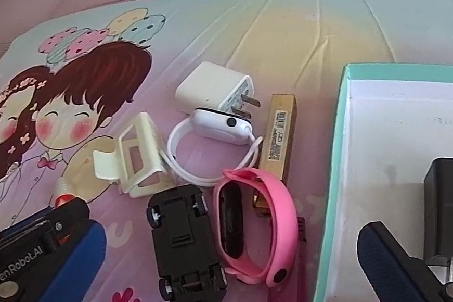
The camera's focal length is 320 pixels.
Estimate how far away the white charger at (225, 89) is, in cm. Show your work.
Real size ≈ 5.7 cm
Endpoints: (178, 86), (254, 91)
Size in the image = √((254 − 178)² + (91 − 86)²) = 76 px
Depth = focal length × real size ÷ size in the image = 320 × 5.7 ÷ 76 = 24.0 cm
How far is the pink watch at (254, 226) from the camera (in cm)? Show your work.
Real size ≈ 5.9 cm
Endpoints: (254, 168), (254, 284)
Size in the image = 284 − 168 = 116 px
Depth = focal length × real size ÷ size in the image = 320 × 5.9 ÷ 116 = 16.3 cm
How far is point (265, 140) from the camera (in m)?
0.196
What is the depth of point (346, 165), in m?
0.183
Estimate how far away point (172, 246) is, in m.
0.162
